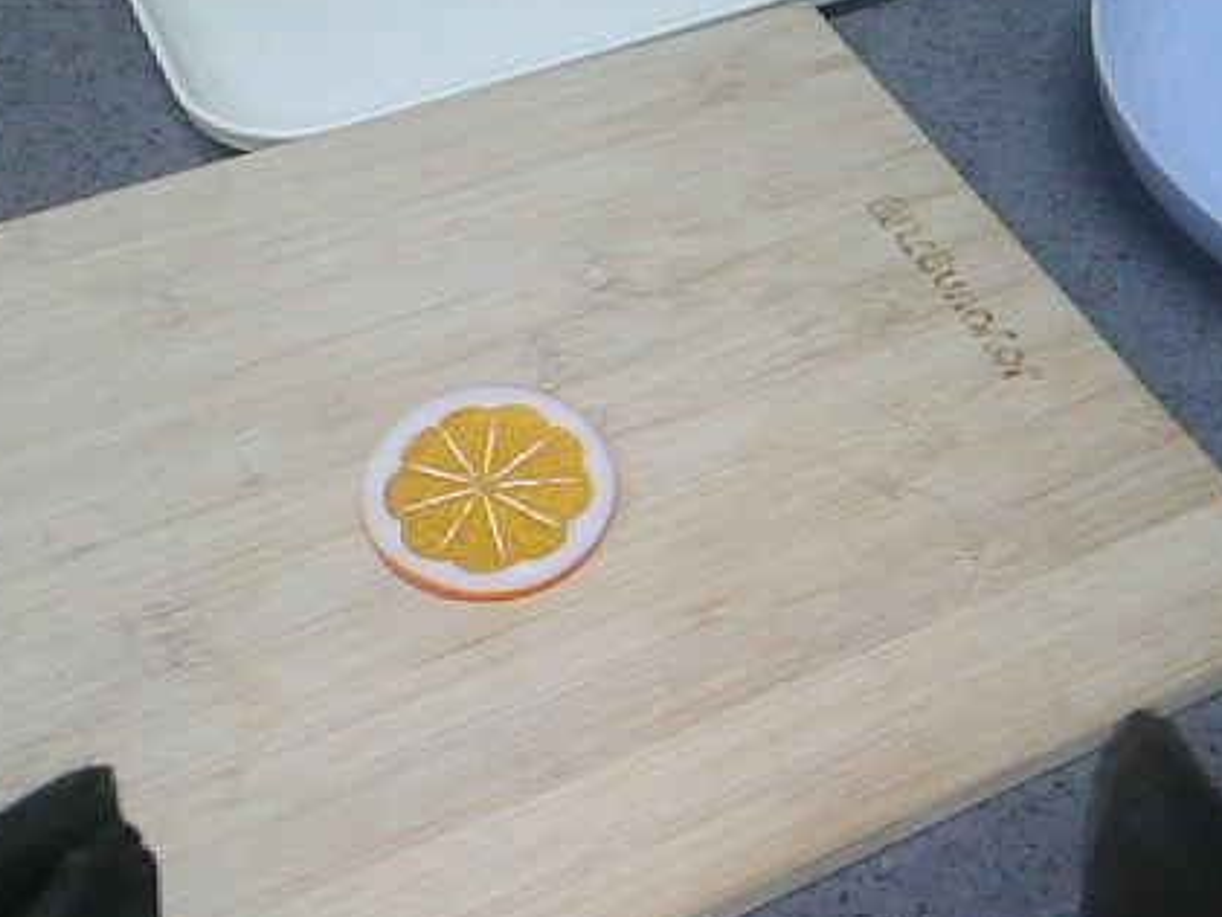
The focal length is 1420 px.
1. depth of the wooden cutting board
Reply in plain English.
Looks like 0.311 meters.
2. Does the orange at 489,488 measure wider than 0.1 meters across?
no
3. Distance of the white tray at 283,39 relative to the orange at 489,488? Reply in plain English.
I'd say 0.194 meters.
